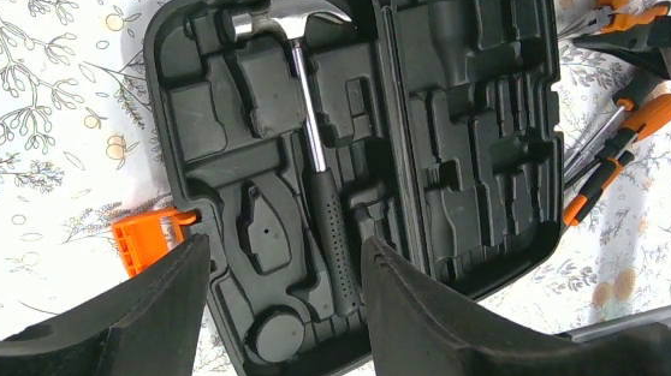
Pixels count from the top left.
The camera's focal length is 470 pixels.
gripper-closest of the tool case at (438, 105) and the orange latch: The orange latch.
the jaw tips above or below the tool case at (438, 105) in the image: Below.
